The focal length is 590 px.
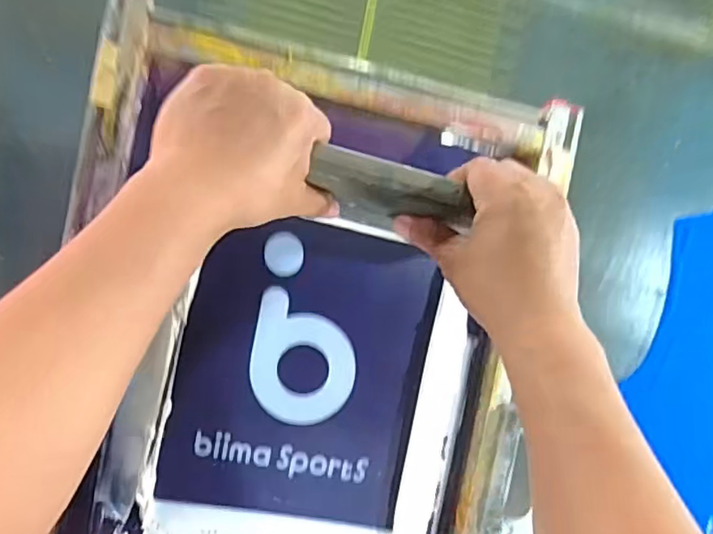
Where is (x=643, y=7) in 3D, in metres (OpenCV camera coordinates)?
(0.254, -0.229, 0.629)

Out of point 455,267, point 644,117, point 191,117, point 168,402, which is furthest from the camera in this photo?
point 644,117

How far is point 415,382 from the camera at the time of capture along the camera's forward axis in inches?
20.64

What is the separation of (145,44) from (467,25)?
0.29 meters

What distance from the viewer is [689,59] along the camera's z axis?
24.88 inches

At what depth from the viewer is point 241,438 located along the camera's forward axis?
0.48m

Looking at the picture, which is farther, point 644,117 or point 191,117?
point 644,117

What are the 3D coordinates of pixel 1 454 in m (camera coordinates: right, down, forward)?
(-0.138, 0.072, 0.206)

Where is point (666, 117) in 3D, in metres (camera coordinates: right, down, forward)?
(0.274, -0.128, 0.612)

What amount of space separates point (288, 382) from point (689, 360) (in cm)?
37.8

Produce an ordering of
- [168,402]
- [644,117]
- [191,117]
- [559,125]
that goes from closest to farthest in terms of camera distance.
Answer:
[191,117] → [168,402] → [559,125] → [644,117]

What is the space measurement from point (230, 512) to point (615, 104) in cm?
50.3

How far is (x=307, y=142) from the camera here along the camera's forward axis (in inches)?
14.77

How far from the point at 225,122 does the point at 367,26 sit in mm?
254

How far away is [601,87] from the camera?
601 mm

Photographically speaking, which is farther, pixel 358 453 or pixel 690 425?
pixel 690 425

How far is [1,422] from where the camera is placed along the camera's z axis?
21.3cm

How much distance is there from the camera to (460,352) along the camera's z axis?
52.7cm

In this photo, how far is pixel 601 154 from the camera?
0.61 m

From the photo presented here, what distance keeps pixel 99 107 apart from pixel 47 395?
0.29m

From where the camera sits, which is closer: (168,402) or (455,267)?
(455,267)

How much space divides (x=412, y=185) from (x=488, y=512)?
28.5cm

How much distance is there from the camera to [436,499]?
1.693ft
